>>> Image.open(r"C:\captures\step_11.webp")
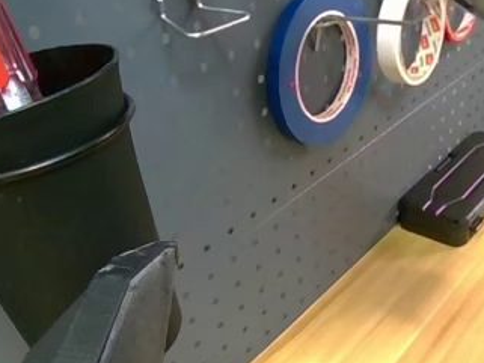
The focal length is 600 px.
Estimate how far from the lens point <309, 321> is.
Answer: About 52.3 cm.
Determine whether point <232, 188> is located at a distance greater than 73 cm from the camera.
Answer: No.
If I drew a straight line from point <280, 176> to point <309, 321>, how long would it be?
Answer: About 14.8 cm.
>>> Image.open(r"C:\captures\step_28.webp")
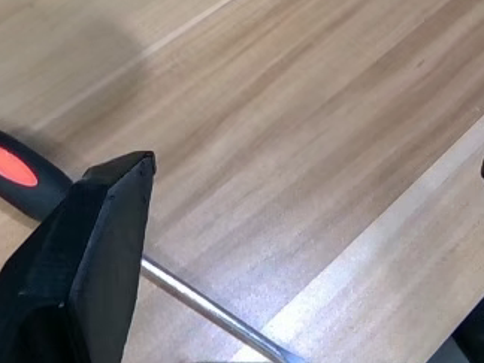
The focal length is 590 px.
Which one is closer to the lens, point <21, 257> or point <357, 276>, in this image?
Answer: Point <21, 257>.
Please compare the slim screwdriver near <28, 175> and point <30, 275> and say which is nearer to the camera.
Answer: Point <30, 275>.
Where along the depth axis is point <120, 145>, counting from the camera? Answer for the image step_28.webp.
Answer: About 27.2 cm.
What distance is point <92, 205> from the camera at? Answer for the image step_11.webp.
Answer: About 20.7 cm.
